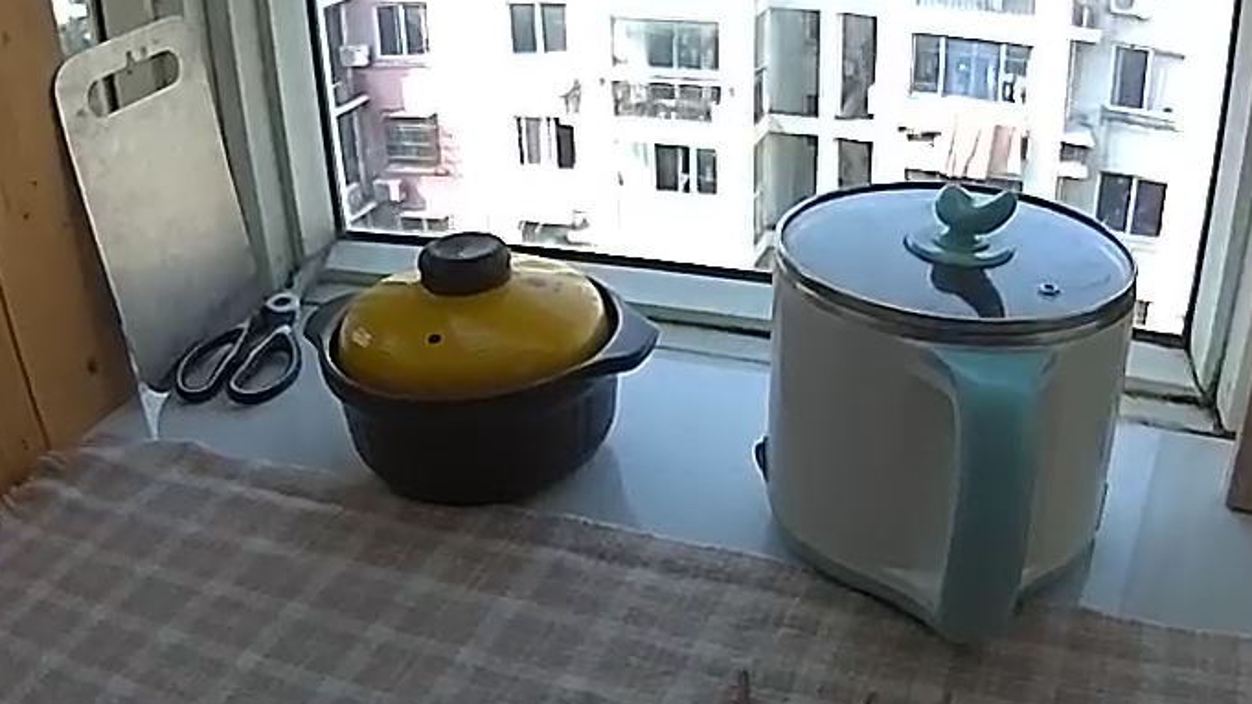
If we want the teal handle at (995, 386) and the yellow lid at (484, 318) less likely to touch, which way should the teal handle be nudged sideways in the picture, right or left?

Right.

If a visual-servo error is the teal handle's pixel position minus the yellow lid's, does the x part of that error point left or right?

Right.

